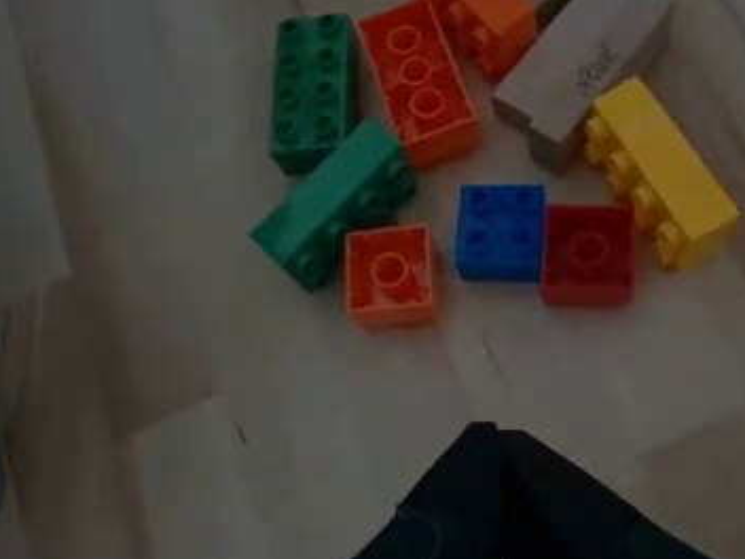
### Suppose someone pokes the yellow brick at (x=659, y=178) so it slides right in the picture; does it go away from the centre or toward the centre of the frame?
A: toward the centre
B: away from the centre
B: away from the centre

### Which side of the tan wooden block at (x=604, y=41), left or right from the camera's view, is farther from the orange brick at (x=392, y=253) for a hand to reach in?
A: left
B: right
B: right

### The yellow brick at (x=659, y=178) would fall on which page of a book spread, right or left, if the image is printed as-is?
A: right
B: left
A: right

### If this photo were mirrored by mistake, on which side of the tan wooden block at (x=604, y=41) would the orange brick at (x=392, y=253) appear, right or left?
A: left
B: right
B: right

